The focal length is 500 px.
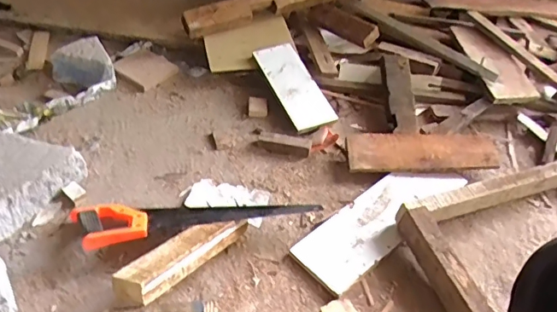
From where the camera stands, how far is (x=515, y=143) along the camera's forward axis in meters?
1.149

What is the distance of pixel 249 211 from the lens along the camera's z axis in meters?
0.895

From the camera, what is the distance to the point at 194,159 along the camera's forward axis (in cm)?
103.3

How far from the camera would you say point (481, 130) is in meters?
1.180

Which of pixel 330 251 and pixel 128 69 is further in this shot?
pixel 128 69

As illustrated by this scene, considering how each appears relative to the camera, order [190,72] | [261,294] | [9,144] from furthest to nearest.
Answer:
[190,72] > [9,144] > [261,294]

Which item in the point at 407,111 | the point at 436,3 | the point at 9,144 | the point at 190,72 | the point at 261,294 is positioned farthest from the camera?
the point at 436,3

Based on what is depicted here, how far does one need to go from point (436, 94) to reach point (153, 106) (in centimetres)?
66.8

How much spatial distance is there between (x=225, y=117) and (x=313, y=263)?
1.406ft

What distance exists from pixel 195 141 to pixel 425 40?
64.6 centimetres

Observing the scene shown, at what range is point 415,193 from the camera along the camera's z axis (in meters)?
0.996

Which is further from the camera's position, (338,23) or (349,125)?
(338,23)

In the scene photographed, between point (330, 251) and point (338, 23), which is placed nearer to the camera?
point (330, 251)

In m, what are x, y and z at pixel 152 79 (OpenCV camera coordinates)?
(-0.305, -0.185, 1.214)

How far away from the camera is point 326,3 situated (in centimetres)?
136.0

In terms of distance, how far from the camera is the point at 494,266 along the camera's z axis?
90.7cm

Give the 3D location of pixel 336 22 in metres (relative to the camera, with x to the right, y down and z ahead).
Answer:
(0.150, -0.348, 1.303)

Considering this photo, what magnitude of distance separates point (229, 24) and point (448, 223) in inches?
27.76

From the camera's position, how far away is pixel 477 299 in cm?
77.8

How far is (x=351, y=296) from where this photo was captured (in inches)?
32.75

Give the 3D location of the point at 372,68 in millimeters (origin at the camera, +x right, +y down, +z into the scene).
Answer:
(227, -213, 1217)

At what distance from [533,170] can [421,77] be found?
1.090ft

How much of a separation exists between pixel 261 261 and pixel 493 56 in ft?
2.630
